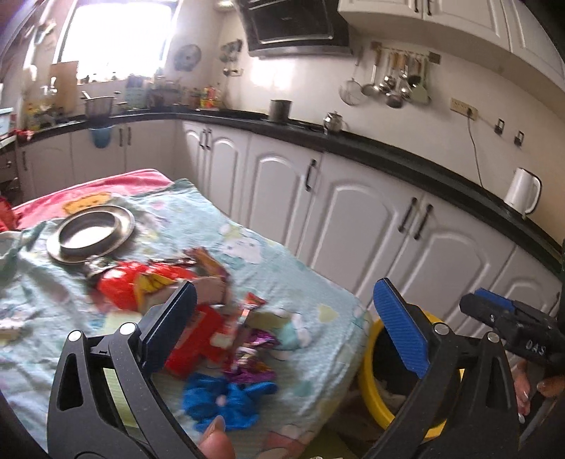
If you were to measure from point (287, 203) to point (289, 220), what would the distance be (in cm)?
7.9

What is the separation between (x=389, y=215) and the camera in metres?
0.681

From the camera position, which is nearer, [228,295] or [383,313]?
[383,313]

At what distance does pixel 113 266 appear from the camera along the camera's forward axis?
24.4 centimetres

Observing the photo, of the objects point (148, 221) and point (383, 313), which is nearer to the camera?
point (383, 313)

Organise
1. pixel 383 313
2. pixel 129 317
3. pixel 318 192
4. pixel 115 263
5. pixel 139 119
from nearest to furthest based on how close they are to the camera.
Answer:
1. pixel 383 313
2. pixel 129 317
3. pixel 115 263
4. pixel 318 192
5. pixel 139 119

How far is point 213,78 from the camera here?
179.6 cm

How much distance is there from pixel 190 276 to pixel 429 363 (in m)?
0.259

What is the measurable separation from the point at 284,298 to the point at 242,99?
6.129 feet

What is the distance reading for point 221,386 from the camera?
14.9 centimetres

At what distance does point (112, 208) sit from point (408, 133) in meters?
1.332

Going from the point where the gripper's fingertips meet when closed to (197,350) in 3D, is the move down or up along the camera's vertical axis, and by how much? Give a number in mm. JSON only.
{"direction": "down", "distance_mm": 92}

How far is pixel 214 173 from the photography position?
48.93 inches

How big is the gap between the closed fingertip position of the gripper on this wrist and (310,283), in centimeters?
21.8

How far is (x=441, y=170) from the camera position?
0.908m

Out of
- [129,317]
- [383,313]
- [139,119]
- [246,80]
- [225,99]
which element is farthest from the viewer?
[225,99]

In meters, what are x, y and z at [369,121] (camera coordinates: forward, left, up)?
(1.115, -0.521, 0.611)

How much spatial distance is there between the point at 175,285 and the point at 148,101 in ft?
6.724

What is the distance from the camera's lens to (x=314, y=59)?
1170 millimetres

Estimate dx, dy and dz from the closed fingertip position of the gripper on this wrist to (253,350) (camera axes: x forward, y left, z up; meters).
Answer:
(0.058, 0.029, -0.089)

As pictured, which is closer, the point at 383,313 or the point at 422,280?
the point at 383,313

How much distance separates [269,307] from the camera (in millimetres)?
280

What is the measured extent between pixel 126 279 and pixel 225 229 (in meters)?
0.231

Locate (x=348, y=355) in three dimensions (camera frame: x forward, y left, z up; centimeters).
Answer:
(22.6, -8.2, -16.2)

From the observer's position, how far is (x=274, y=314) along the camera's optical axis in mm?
268

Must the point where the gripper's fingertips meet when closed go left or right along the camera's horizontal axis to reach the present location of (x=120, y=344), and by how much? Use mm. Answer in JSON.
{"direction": "left", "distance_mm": 58}

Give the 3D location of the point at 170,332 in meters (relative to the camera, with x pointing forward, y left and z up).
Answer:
(0.076, 0.048, -0.046)
